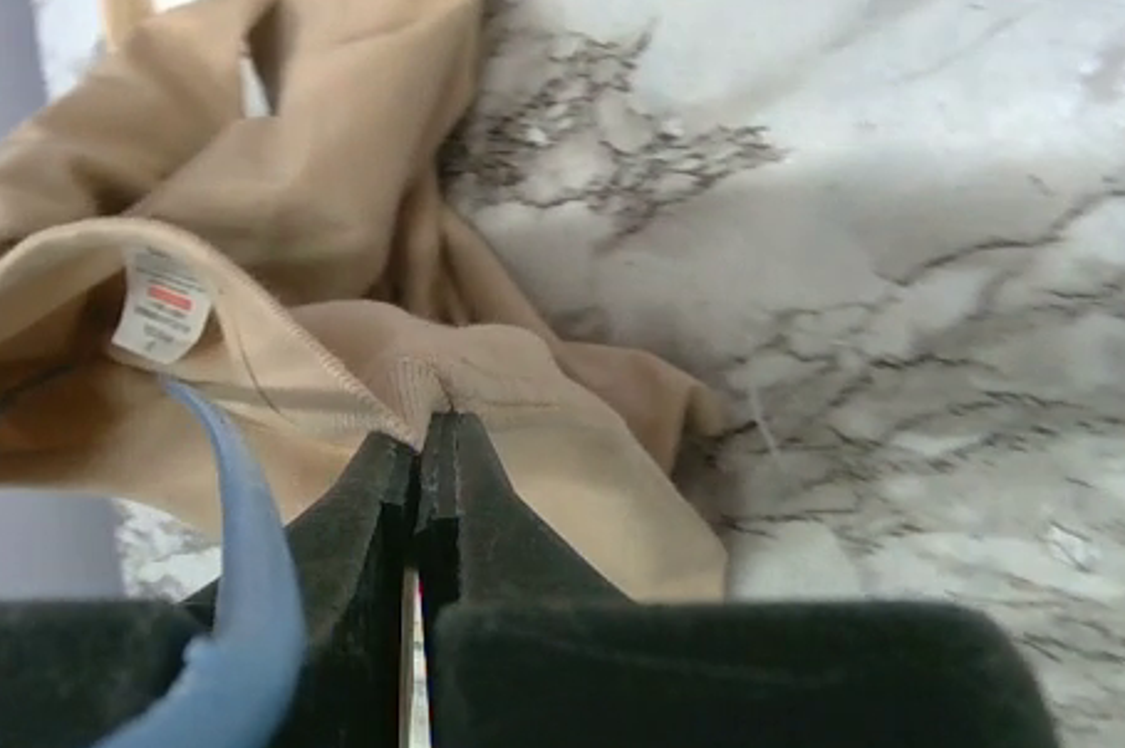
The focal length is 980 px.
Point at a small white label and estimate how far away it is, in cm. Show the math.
Pixel: (167, 305)
Endpoints: (144, 357), (176, 261)
Size in the image = √((176 - 144)² + (357 - 261)²) = 101 px
True size ≈ 2.2 cm
Distance = focal length × true size / size in the image = 980 × 2.2 / 101 = 21.3 cm
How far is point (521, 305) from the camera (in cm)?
33.2
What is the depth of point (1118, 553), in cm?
21.2
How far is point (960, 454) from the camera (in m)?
0.235
